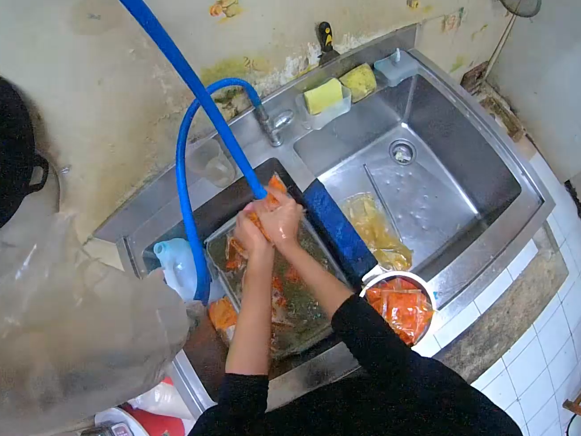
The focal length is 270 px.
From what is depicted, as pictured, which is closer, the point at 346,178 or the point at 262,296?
the point at 262,296

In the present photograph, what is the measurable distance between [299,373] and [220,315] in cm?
42.3

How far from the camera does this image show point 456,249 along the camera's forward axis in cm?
85.5

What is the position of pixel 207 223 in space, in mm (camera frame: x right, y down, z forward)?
(-261, 16, 834)

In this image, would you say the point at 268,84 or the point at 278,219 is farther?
the point at 268,84

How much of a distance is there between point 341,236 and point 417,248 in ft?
1.319

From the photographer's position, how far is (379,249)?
89.0 cm

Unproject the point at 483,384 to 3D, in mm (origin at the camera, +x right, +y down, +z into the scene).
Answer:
(1095, 904, 1020)

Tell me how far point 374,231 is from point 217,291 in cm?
56.3

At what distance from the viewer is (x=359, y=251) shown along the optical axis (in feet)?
2.013

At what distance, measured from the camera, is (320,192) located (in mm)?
681

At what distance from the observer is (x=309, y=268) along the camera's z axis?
18.24 inches

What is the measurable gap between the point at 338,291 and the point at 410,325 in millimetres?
188

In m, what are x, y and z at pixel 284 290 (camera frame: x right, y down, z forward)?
(-0.015, 0.211, 0.777)

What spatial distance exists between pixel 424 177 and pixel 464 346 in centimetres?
97.1

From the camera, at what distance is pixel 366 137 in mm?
1043

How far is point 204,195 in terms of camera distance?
704 mm

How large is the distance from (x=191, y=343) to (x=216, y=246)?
0.316 metres

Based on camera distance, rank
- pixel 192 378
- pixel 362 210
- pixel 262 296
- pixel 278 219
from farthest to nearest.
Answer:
pixel 362 210 > pixel 192 378 > pixel 278 219 > pixel 262 296

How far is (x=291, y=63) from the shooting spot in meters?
0.598

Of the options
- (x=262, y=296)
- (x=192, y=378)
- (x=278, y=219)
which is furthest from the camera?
(x=192, y=378)

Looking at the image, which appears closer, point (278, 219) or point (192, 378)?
point (278, 219)

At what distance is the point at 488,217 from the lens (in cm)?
83.5
